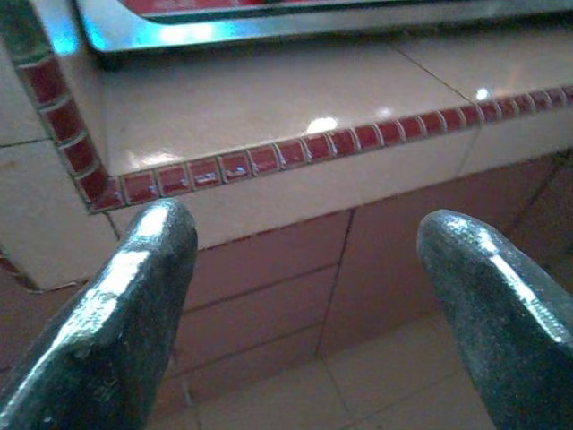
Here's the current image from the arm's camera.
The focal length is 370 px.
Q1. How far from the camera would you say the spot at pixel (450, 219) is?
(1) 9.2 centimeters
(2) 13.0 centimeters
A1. 1

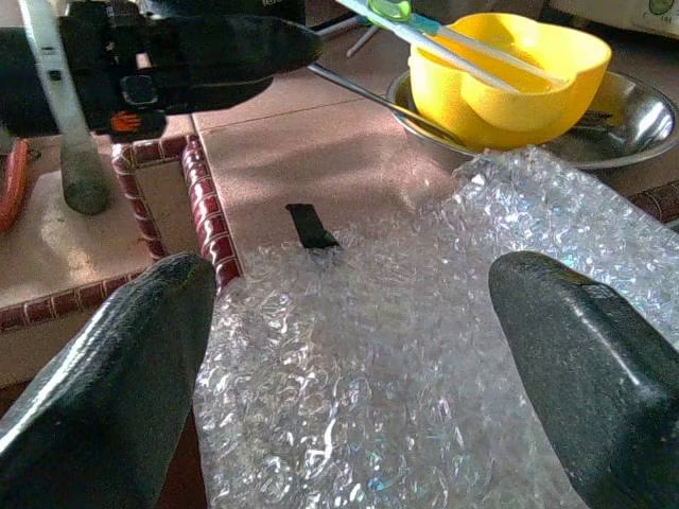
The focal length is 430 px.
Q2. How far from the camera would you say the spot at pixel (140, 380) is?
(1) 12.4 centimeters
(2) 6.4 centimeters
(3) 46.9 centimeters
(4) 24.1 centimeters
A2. 2

